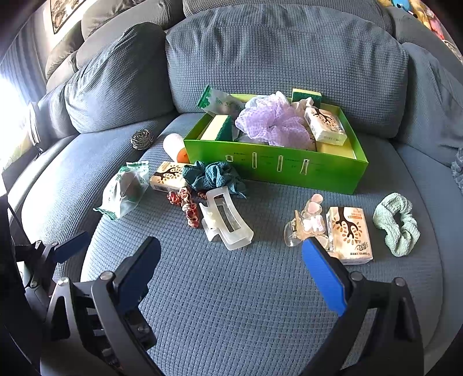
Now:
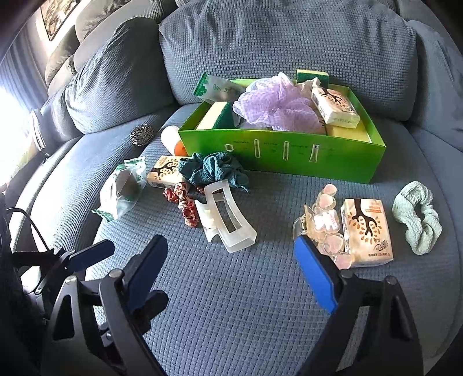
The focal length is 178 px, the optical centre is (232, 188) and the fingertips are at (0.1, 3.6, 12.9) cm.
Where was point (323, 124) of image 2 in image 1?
[313, 141]
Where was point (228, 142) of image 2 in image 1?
[228, 153]
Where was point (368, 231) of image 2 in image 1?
[350, 234]
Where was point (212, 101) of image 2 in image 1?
[214, 114]
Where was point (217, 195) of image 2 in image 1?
[218, 200]
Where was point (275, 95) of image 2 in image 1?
[273, 113]
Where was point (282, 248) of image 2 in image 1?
[275, 248]
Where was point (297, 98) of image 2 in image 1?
[292, 117]
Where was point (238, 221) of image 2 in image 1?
[237, 223]
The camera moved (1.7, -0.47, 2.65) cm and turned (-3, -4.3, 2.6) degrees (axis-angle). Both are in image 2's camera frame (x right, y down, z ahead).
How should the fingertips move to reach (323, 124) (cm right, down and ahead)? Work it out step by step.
Same point in image 1: (313, 141)
Lens distortion: too large to triangulate
Estimated depth ~ 22.4 cm
Right of the camera ~ 13.2 cm
Down from the camera ~ -9.4 cm
From the fingertips = (right, down, depth) - fingertips = (13.2, -9.4, 22.4) - (0.1, 3.6, 12.9) = (13.1, -13.0, 9.5) cm
If I closed now, would that point be between the fingertips? no
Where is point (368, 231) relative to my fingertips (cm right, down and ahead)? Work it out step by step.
Same point in image 1: (350, 234)
Lens distortion: too large to triangulate
Estimated depth ~ 13.7 cm
Right of the camera ~ 13.7 cm
Down from the camera ~ 4.4 cm
From the fingertips = (right, down, depth) - fingertips = (13.7, 4.4, 13.7) - (0.1, 3.6, 12.9) = (13.6, 0.8, 0.8) cm
If I closed now, would that point be between the fingertips? no
